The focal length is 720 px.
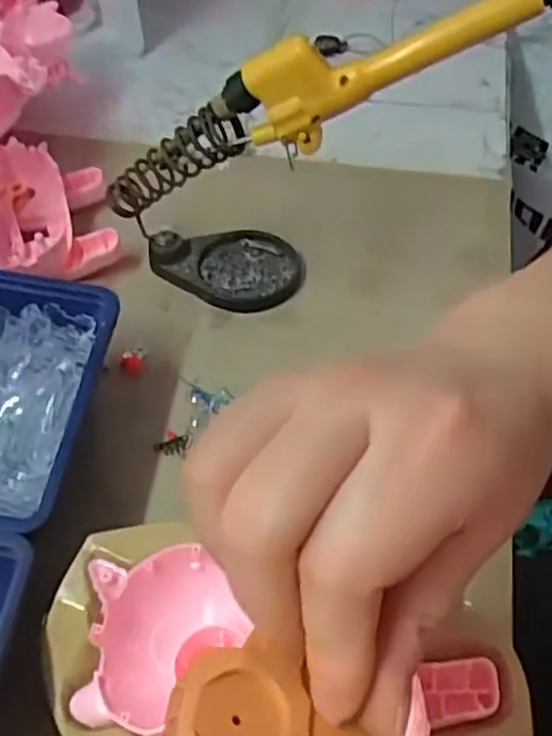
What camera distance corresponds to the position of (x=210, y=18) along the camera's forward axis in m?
0.876

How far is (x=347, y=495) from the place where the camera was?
0.470 feet

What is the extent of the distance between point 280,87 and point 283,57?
0.014 meters

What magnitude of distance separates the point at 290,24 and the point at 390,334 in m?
0.541

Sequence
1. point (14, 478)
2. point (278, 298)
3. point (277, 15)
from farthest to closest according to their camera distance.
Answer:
point (277, 15) > point (278, 298) > point (14, 478)

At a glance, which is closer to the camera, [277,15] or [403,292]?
[403,292]

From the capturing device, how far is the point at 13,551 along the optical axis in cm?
28.0

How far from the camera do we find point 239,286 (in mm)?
455

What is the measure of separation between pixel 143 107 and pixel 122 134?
0.104 ft

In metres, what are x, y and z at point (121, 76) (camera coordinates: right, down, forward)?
(-0.130, -0.245, 0.627)

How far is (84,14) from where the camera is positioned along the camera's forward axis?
26.71 inches

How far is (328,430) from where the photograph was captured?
5.80 inches

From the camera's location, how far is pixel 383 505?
142 millimetres

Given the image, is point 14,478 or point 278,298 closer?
point 14,478

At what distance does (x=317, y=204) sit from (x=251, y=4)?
459 millimetres

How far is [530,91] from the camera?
0.696 m

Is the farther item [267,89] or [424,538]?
[267,89]

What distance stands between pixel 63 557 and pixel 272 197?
0.294 metres

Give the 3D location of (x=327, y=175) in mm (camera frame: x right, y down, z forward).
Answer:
(36, -135, 516)

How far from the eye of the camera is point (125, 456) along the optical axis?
0.375m

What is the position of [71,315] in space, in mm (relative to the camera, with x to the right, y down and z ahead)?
(-108, -27, 382)

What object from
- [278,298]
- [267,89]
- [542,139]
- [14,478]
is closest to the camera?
[14,478]

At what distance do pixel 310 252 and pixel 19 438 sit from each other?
0.221 m
